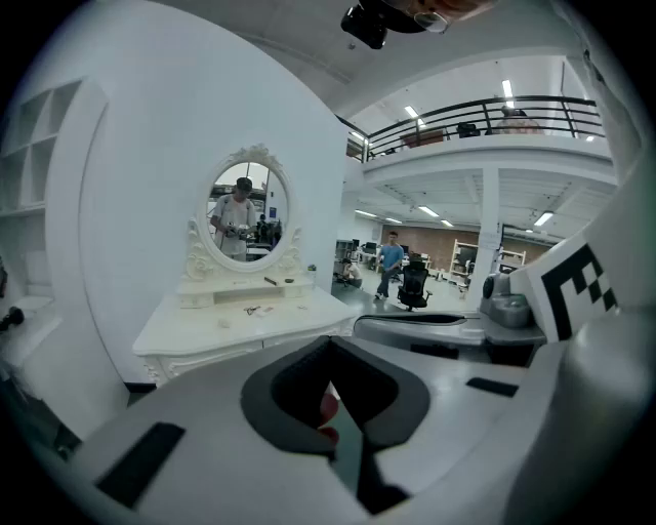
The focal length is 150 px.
Along the camera's viewing axis, pixel (x=434, y=187) is 9.9 feet out.
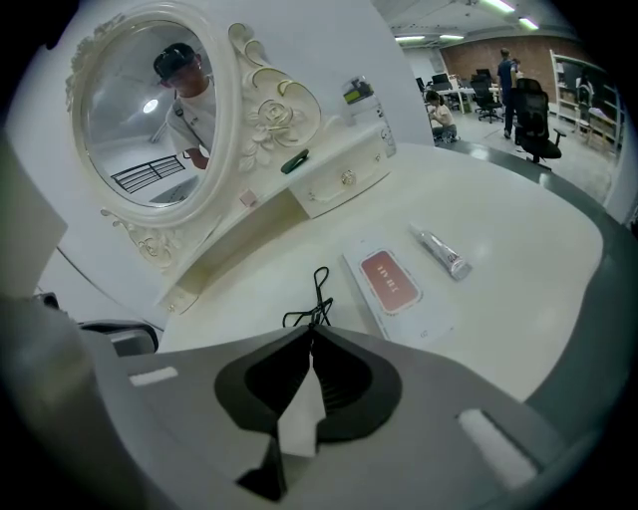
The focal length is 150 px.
Along the camera's viewing axis, pixel (x=267, y=315) is 0.6 feet out.
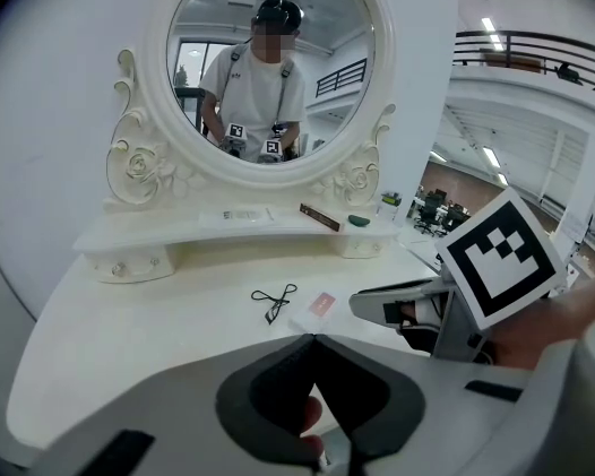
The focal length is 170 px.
Along the camera's viewing axis, pixel (x=210, y=309) is 0.8 feet out.
